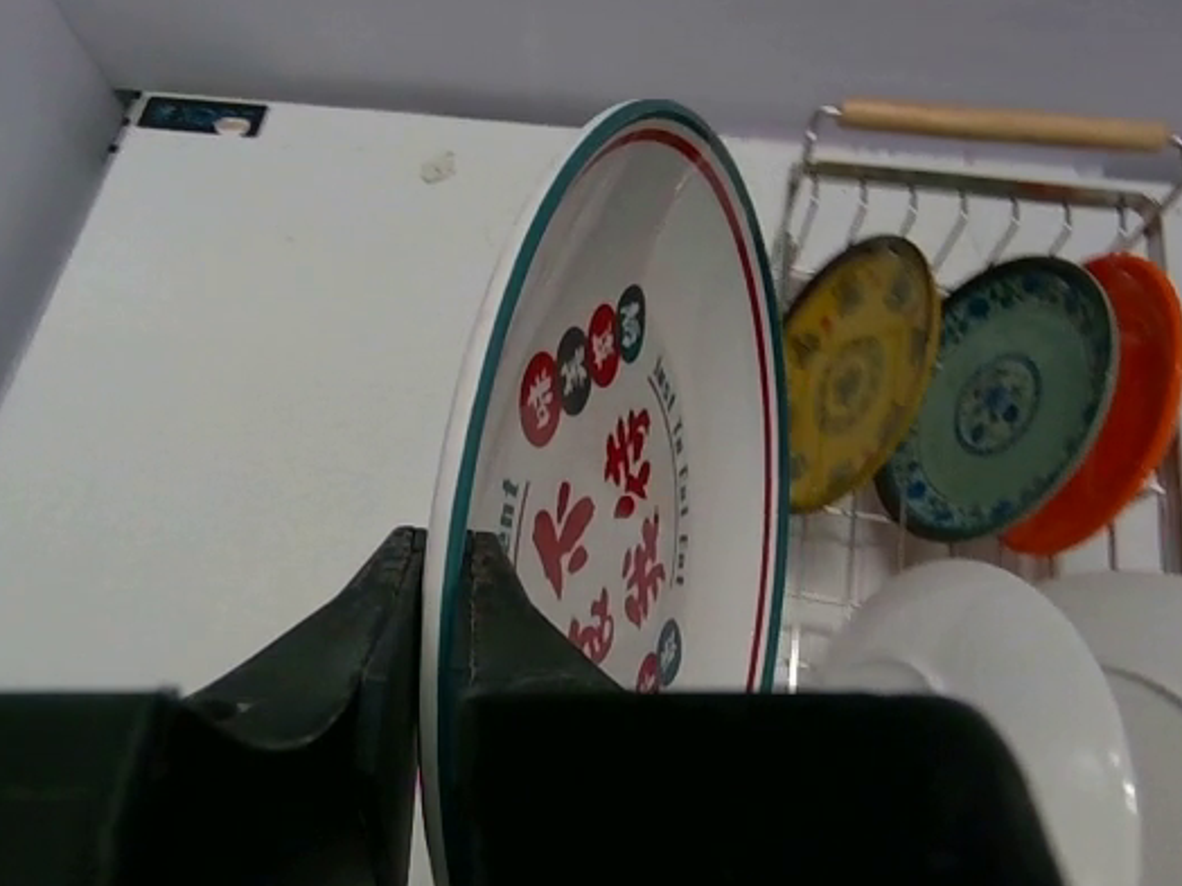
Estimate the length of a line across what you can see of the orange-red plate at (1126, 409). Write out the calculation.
Physical size: about 12.8 cm
Opposite edges: (1071, 547), (1158, 267)
Apparent size = sqrt((1158 - 1071)^2 + (547 - 267)^2) = 293 px
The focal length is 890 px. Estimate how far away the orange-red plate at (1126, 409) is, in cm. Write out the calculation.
Distance = focal length * physical size / apparent size = 890 * 12.8 / 293 = 38.9 cm
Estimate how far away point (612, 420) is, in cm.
20.4
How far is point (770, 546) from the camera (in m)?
0.258
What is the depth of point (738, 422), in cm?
24.7
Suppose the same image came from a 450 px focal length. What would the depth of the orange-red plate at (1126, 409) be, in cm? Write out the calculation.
Distance = focal length * physical size / apparent size = 450 * 12.8 / 293 = 19.7 cm
